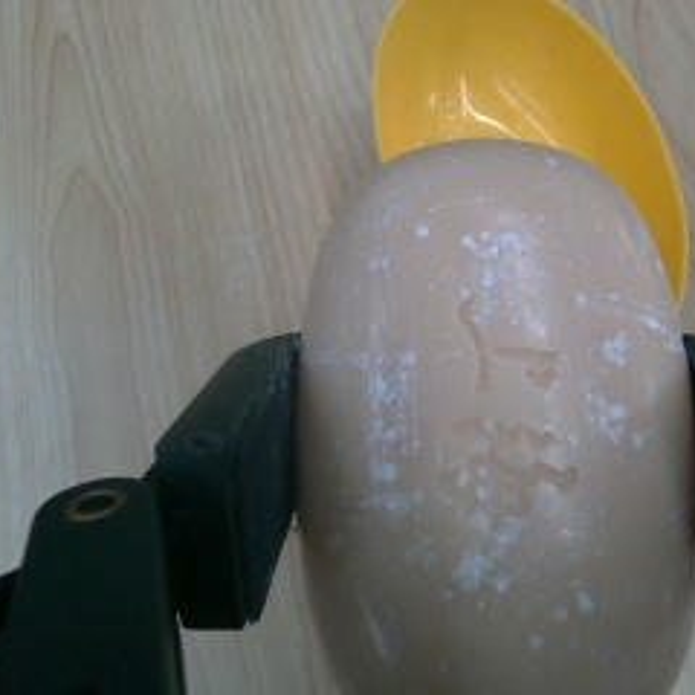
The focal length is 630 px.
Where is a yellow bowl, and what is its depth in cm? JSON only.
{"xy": [528, 99], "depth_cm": 19.0}
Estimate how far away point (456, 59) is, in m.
0.189
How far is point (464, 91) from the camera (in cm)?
19.2
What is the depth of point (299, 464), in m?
0.082
